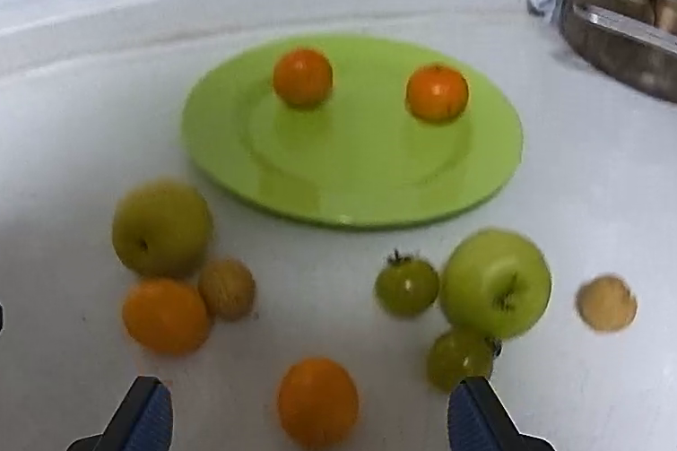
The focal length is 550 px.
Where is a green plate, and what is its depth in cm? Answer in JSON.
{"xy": [357, 177], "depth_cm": 32.1}
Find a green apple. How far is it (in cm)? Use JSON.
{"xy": [496, 281], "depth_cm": 21.9}
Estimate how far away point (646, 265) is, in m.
0.28
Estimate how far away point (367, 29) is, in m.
0.49
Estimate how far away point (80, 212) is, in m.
0.31
